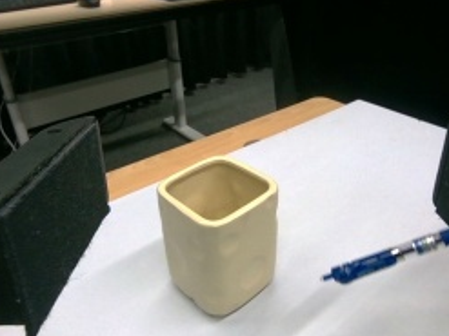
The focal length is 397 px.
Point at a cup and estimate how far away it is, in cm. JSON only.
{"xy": [218, 231], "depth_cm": 28.6}
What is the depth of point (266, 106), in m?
2.400
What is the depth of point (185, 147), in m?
0.654
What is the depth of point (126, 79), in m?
1.871
